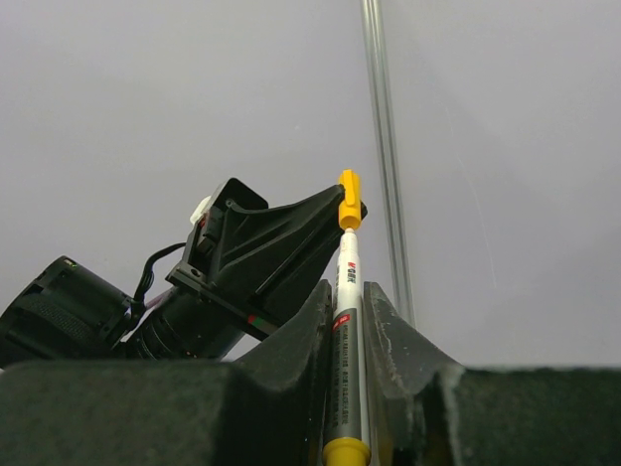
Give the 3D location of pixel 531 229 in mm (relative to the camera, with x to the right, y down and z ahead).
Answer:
(382, -7, 710)

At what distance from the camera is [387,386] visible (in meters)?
0.064

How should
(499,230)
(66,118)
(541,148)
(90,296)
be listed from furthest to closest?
(499,230)
(541,148)
(66,118)
(90,296)

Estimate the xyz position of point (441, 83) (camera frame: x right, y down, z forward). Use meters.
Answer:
(0.249, -0.282, 0.797)

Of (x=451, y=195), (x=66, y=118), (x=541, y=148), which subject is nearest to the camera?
(x=66, y=118)

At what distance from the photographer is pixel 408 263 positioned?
3.153 ft

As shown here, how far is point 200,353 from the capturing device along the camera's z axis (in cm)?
27.3

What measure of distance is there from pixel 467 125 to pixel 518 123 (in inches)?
3.86

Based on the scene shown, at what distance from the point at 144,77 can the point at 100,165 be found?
148 mm

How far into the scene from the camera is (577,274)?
2.166ft

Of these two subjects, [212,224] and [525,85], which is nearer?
[212,224]

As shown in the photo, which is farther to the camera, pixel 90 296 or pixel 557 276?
pixel 557 276

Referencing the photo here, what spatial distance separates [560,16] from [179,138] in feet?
2.000

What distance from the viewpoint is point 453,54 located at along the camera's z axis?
2.504 feet

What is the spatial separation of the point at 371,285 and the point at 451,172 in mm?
742

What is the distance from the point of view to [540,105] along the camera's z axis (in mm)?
658

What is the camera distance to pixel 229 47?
0.729 m

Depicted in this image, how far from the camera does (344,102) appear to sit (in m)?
0.854

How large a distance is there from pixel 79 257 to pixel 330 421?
2.062 feet

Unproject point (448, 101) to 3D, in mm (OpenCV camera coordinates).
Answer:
(261, -247, 791)

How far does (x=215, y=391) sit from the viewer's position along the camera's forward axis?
0.036 meters

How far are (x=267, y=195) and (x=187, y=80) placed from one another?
0.223m

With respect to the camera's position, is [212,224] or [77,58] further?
[77,58]
